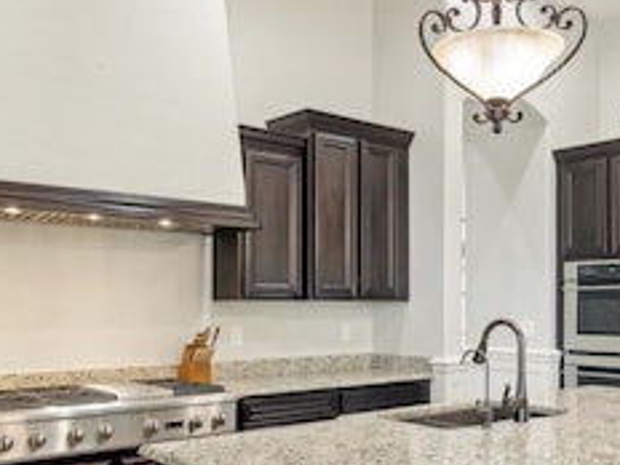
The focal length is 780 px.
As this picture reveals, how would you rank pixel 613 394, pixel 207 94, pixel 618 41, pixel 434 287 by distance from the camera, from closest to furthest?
pixel 613 394
pixel 207 94
pixel 434 287
pixel 618 41

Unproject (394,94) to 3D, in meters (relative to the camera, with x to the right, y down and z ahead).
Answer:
(0.59, -0.92, 5.38)

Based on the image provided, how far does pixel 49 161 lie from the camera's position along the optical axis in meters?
3.52

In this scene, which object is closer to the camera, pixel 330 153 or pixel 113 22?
pixel 113 22

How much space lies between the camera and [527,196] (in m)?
5.84

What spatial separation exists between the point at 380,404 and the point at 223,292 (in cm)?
113

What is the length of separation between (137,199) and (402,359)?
7.21 ft

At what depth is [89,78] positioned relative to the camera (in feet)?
12.2

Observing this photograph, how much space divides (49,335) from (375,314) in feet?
7.24

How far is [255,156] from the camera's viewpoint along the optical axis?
4494mm

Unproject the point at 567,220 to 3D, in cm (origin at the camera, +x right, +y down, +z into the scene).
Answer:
(190, -8, 561)

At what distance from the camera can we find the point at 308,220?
184 inches

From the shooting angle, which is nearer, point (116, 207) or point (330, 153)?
point (116, 207)

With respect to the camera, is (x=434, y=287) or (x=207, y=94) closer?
(x=207, y=94)

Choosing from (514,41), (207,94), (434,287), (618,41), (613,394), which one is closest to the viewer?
(514,41)

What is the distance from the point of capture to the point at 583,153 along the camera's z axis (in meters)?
5.50

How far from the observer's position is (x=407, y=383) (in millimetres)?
4656

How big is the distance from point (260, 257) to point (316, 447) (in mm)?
2305

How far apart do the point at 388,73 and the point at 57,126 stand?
2559mm

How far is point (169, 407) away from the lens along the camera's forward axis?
3619mm

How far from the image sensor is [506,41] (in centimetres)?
241

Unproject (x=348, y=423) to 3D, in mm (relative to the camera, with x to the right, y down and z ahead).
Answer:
(142, 678, 2697)

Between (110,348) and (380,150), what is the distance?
2041mm
